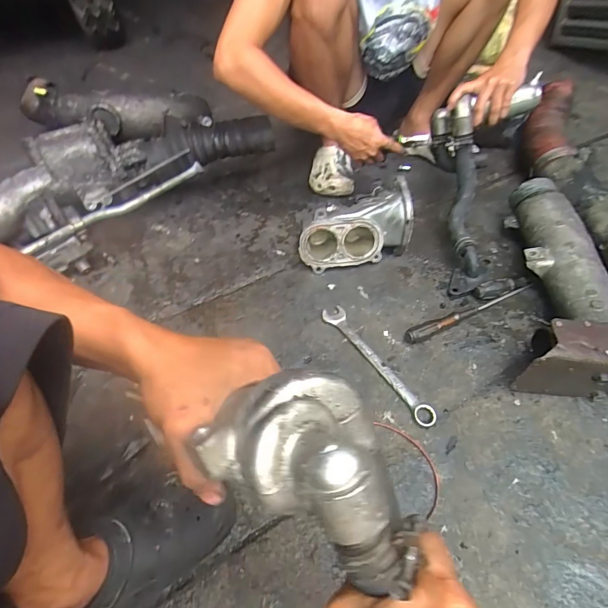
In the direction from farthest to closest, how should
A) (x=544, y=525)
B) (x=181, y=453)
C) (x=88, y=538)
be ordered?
1. (x=544, y=525)
2. (x=88, y=538)
3. (x=181, y=453)

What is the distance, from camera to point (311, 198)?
37.31 inches

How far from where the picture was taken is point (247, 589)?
45.7cm

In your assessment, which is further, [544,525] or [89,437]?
[89,437]

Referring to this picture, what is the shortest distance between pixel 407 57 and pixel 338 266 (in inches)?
18.38

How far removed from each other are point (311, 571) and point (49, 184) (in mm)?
846

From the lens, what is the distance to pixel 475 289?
718 millimetres

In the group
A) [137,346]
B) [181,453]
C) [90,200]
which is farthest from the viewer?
[90,200]

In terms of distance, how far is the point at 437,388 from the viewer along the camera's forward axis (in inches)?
24.10

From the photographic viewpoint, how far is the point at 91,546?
41.2cm

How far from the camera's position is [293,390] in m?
0.223

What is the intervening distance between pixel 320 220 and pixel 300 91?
0.237 meters

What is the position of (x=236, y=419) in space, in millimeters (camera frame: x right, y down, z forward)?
(-39, 66, 223)

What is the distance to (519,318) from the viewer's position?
0.690 metres

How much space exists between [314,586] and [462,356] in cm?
39.9

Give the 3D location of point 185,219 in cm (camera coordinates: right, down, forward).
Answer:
(-28.6, -20.5, 94.3)

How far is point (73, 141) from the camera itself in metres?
0.834

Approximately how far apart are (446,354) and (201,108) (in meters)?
0.925

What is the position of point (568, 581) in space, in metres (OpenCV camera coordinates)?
(0.303, 0.318, 0.445)

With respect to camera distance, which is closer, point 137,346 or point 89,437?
point 137,346

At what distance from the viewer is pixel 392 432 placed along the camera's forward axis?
0.574m

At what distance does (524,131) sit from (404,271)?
55.5cm

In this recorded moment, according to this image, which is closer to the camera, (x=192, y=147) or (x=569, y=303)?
(x=569, y=303)
